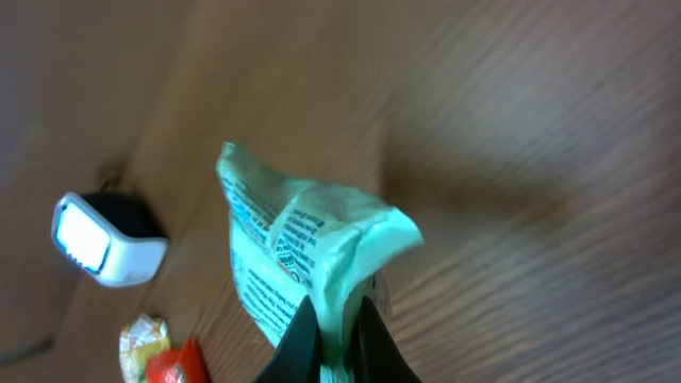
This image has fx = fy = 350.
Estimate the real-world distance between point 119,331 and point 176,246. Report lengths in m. Around 0.266 m, point to point.
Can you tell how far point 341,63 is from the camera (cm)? That's 27.1 cm.
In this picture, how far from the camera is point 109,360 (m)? 0.615 m or so.
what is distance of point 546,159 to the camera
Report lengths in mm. Its depth is about 197 mm.
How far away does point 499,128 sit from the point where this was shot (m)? Looks like 0.210 m.
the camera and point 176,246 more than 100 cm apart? no
